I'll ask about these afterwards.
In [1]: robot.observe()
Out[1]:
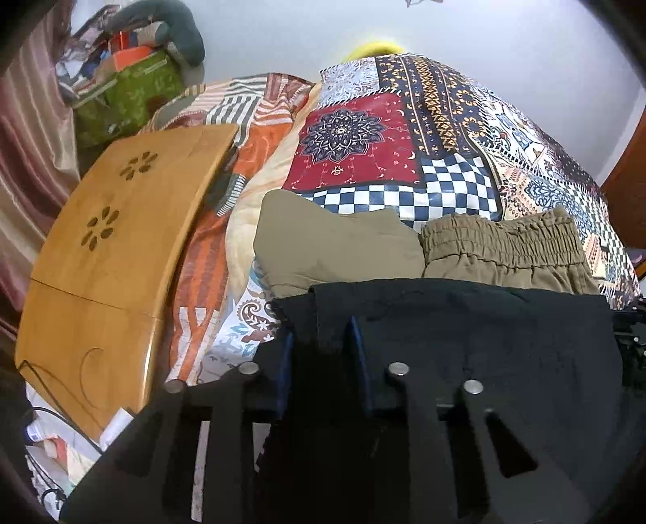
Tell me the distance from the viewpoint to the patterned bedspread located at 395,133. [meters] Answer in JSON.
{"answer_m": 0.279}
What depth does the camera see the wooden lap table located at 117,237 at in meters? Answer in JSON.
{"answer_m": 0.240}
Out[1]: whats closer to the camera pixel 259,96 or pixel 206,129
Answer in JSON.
{"answer": "pixel 206,129"}
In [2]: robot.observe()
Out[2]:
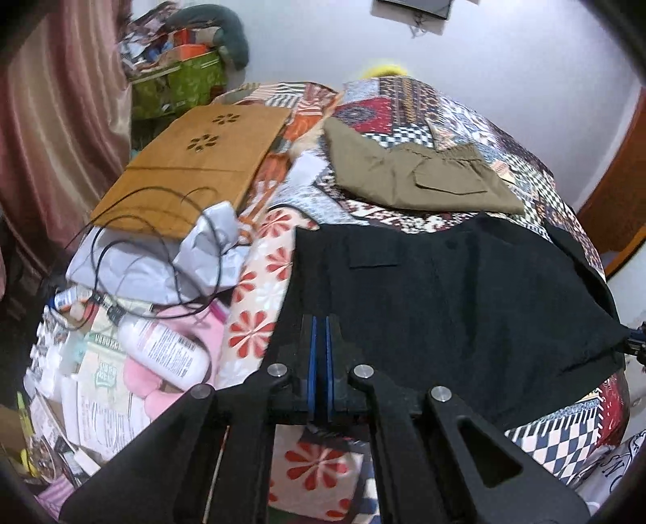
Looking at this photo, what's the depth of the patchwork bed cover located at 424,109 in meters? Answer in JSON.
{"answer_m": 0.552}
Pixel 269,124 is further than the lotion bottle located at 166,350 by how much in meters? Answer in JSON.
{"answer_m": 0.298}
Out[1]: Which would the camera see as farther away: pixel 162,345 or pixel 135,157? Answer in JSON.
{"answer": "pixel 135,157"}
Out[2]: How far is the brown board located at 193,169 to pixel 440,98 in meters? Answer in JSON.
{"answer_m": 0.706}
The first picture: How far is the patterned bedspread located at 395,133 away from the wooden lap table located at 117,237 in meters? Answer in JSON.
{"answer_m": 0.389}
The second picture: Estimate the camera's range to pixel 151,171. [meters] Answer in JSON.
{"answer_m": 0.410}
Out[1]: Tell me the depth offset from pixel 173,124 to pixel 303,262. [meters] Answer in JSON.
{"answer_m": -0.295}
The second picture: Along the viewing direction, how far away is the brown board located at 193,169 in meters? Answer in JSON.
{"answer_m": 0.422}
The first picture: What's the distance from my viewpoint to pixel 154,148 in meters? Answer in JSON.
{"answer_m": 0.344}
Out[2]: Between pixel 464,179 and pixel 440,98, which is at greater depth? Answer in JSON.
{"answer": "pixel 440,98"}
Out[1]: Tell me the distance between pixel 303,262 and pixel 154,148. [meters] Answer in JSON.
{"answer_m": 0.422}
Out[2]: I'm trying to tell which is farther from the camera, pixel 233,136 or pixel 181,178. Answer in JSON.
{"answer": "pixel 233,136"}
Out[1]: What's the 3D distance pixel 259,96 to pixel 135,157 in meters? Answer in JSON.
{"answer_m": 0.347}
